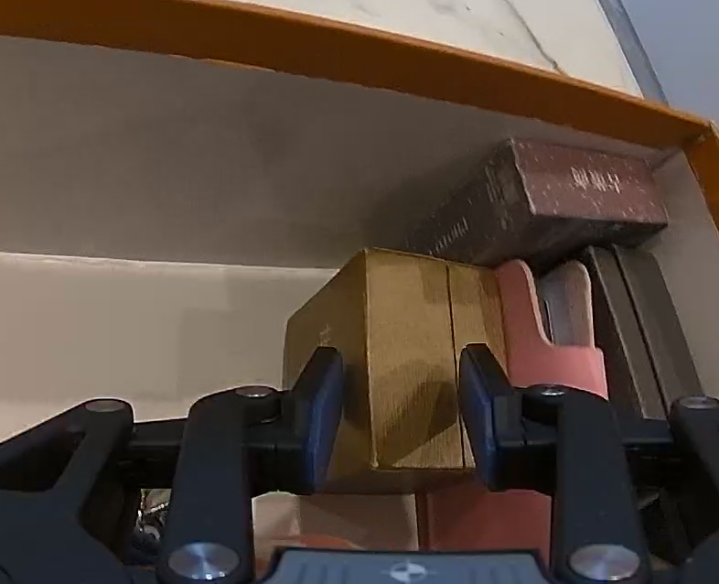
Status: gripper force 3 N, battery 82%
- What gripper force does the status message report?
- The reported gripper force is 3 N.
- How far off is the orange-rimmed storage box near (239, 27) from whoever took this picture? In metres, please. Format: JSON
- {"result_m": 0.123}
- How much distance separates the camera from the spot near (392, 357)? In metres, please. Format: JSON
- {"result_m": 0.170}
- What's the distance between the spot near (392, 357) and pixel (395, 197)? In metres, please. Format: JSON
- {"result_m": 0.051}
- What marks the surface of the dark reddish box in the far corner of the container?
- It is covered in small pale speckles and has light-coloured lettering.
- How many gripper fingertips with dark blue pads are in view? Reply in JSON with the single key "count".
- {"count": 2}
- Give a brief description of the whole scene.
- A black two-fingered gripper reaches into a large open container with an orange rim and a pale interior. Its fingers are on either side of a gold box, with pink and dark items packed beside it. A speckled reddish box lies near the far corner, and a pale veined surface can be seen beyond the rim.
